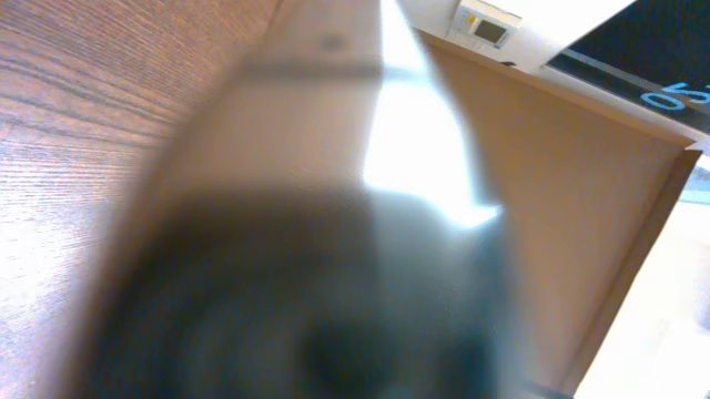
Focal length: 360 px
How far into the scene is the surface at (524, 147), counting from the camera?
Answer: Somewhere near 876 millimetres.
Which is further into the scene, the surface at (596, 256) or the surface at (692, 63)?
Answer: The surface at (596, 256), I'd say.
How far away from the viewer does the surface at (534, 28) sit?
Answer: Depth: 677 millimetres.
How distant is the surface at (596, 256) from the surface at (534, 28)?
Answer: Approximately 572 millimetres.
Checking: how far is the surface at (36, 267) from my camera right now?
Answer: Estimated at 198 millimetres.
